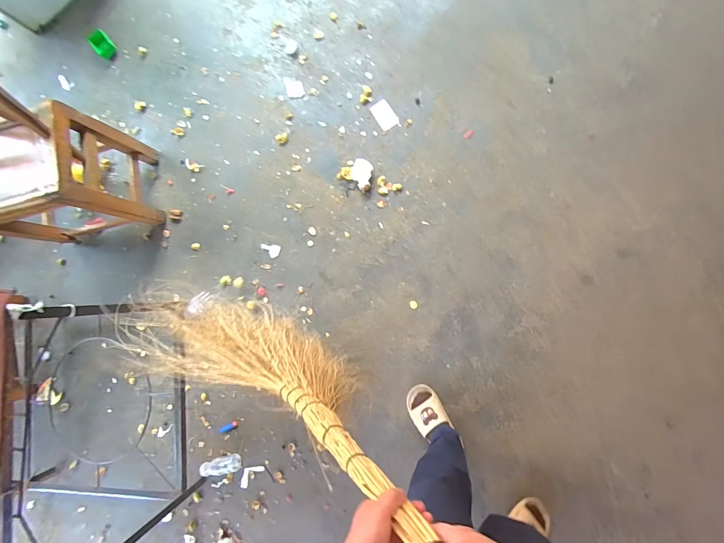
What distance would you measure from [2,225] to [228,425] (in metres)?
0.90

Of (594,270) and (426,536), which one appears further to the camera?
(594,270)

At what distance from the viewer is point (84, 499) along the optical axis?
131.1 centimetres

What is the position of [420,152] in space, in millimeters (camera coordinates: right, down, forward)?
(188, -387, 1132)

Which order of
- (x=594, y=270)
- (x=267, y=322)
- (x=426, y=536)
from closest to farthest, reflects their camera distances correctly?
(x=426, y=536) < (x=267, y=322) < (x=594, y=270)

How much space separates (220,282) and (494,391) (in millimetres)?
926

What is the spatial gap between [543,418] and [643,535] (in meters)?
0.38

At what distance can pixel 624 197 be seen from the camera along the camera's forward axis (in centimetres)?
101.1

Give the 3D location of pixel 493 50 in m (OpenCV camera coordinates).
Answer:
(0.415, -0.699, 1.105)

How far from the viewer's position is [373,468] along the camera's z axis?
48.0cm

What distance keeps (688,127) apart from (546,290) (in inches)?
23.29

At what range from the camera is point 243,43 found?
3.995 feet

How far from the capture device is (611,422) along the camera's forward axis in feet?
3.22

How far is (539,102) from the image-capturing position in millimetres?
1061

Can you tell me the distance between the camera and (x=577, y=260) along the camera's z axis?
1010mm

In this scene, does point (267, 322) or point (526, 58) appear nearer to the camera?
point (267, 322)

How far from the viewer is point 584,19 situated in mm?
1082

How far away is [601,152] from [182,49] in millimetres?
1387

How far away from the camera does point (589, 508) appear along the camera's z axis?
97.0cm

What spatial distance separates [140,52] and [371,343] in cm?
129.4

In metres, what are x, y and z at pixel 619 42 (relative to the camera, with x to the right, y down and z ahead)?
(0.773, -0.689, 1.050)

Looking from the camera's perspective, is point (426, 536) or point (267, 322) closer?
point (426, 536)

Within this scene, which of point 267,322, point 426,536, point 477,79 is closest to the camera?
point 426,536
